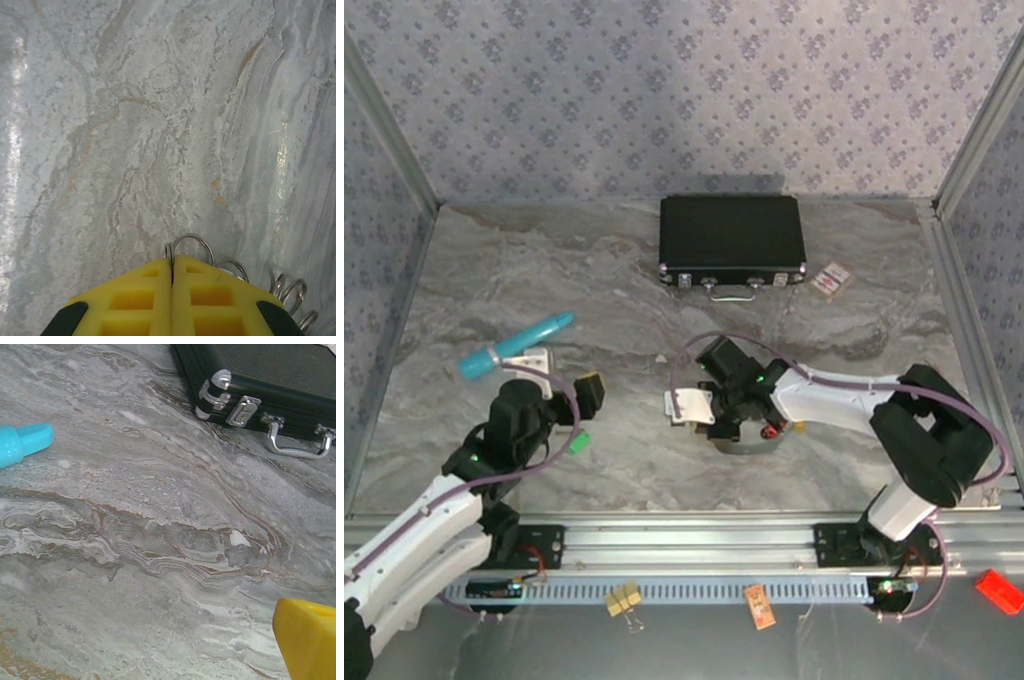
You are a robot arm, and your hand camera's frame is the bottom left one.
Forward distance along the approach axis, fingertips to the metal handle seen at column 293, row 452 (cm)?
Around 29.9 centimetres.
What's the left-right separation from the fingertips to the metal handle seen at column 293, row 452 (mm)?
Right by 215 millimetres.
